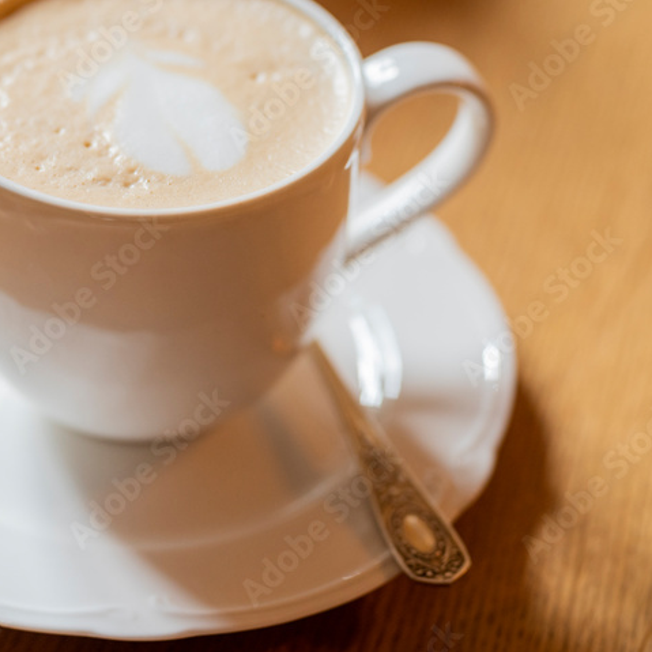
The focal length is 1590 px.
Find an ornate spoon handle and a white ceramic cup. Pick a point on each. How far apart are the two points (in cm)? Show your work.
Ornate spoon handle: at (396, 494), depth ≈ 29.6 cm
White ceramic cup: at (176, 267), depth ≈ 27.6 cm
Difference across the image ≈ 5.8 cm
Depth difference = 29.6 − 27.6 = 2.0 cm
Straight-line distance = √(difference across the image² + depth difference²) = √(5.8² + 2.0²) = 6.1 cm
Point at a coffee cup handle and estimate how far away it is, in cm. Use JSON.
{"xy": [444, 157], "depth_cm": 32.0}
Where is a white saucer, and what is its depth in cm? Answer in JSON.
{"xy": [164, 497], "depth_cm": 30.2}
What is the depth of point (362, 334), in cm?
34.0
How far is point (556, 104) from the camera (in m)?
0.408
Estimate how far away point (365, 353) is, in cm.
33.6
